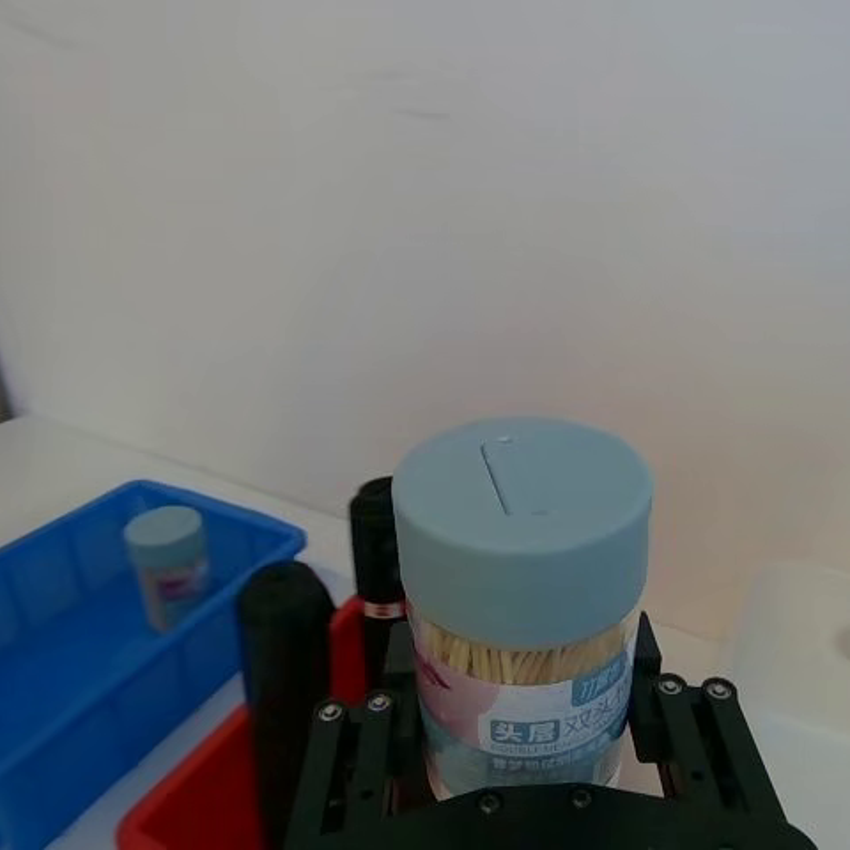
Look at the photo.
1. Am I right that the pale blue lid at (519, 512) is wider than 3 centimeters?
yep
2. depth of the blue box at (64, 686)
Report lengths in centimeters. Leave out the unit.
46.0
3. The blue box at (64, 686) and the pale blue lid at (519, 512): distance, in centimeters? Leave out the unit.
48.3
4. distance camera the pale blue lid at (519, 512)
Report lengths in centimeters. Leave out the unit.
11.3
